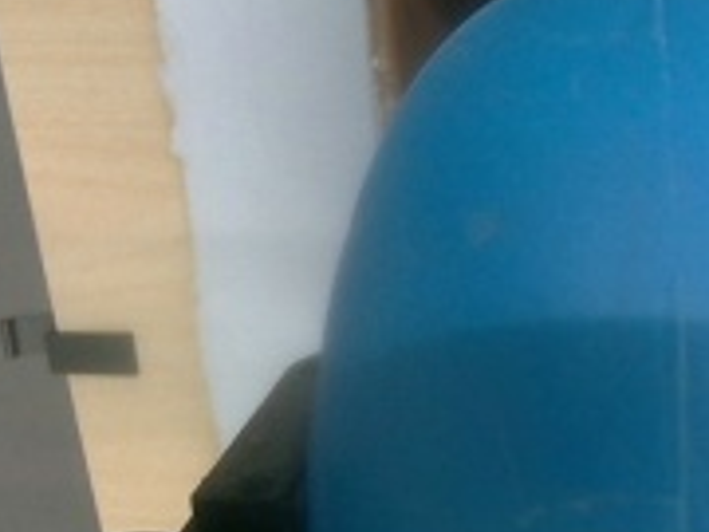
1. Is pixel (x=600, y=530) or is pixel (x=5, y=206) the farther one from the camera?
Between pixel (x=600, y=530) and pixel (x=5, y=206), the greater distance from the camera belongs to pixel (x=5, y=206).
2. What's the distance to pixel (x=53, y=411) from the camera position?
Measured from the camera, pixel (x=53, y=411) is 109.9 centimetres away.
3. depth from camera for pixel (x=624, y=21)
Pixel (x=624, y=21) has a depth from the camera of 7.7 centimetres.
4. How much distance separates the camera from pixel (x=415, y=210)?
The image puts pixel (x=415, y=210) at a depth of 7.7 centimetres.
5. Which is further off, pixel (x=289, y=37) or pixel (x=502, y=285)?
Of the two, pixel (x=289, y=37) and pixel (x=502, y=285), the farther is pixel (x=289, y=37).
